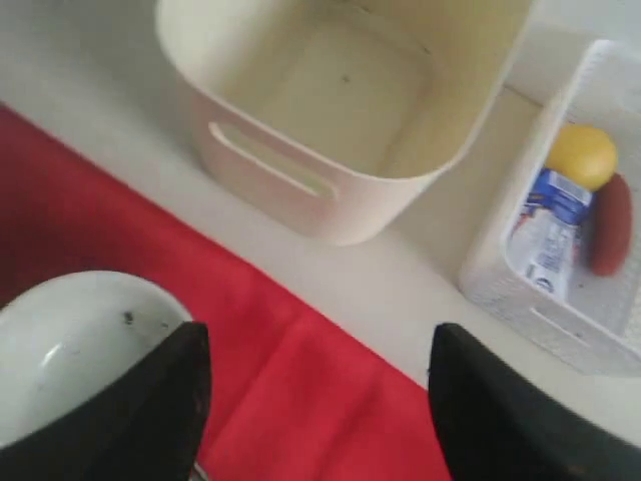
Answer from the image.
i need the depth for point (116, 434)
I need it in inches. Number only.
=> 3
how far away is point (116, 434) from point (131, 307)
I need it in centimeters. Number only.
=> 26
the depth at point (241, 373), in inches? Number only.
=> 13
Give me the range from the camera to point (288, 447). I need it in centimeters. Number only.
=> 32
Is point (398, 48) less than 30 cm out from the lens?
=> no
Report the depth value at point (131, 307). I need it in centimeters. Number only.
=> 31
